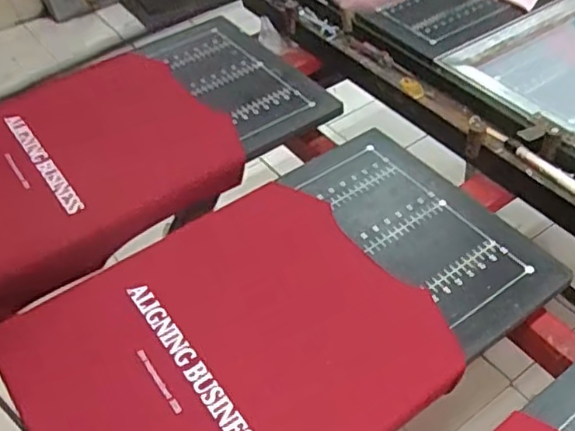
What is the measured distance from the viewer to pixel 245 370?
2.296ft

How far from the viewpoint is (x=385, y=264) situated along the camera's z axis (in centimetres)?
78.4

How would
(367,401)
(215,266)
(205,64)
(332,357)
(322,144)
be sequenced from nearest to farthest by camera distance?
(367,401) → (332,357) → (215,266) → (322,144) → (205,64)

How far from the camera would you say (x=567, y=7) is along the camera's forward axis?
3.804 feet

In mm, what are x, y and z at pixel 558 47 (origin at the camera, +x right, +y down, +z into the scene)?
(495, -308, 1089)

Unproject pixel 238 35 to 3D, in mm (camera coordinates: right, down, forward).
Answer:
(-89, -348, 1264)

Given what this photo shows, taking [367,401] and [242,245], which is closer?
[367,401]

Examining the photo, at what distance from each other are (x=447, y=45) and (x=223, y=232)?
22.95 inches

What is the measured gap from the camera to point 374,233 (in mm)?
823

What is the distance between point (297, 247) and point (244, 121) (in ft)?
1.040

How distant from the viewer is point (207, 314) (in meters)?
0.766

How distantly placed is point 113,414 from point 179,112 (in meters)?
0.558

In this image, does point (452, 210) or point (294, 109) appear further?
point (294, 109)

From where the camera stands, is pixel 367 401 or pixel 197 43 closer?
pixel 367 401

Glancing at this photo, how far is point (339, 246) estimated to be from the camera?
805 millimetres

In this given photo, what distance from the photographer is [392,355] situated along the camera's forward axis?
25.68 inches

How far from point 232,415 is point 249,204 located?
0.339 metres

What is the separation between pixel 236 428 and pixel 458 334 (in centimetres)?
27.1

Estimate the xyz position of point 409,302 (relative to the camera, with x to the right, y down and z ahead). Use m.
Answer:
(0.147, 0.104, 0.717)

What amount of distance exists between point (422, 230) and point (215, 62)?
2.008 ft

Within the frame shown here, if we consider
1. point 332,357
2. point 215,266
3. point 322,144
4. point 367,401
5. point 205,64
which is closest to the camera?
point 367,401

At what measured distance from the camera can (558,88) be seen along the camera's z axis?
3.388ft

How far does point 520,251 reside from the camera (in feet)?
2.492
